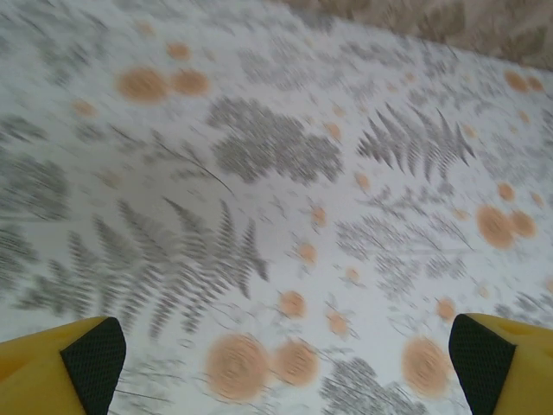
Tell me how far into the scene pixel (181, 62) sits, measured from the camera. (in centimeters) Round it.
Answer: Somewhere near 31 centimeters.
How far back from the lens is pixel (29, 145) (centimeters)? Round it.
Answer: That's 24 centimeters.
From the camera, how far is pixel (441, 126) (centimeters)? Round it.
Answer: The depth is 39 centimeters.
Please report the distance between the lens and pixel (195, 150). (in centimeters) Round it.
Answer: The depth is 28 centimeters.
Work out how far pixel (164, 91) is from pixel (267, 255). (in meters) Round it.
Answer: My estimate is 0.17 meters.
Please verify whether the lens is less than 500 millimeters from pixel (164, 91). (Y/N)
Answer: Y
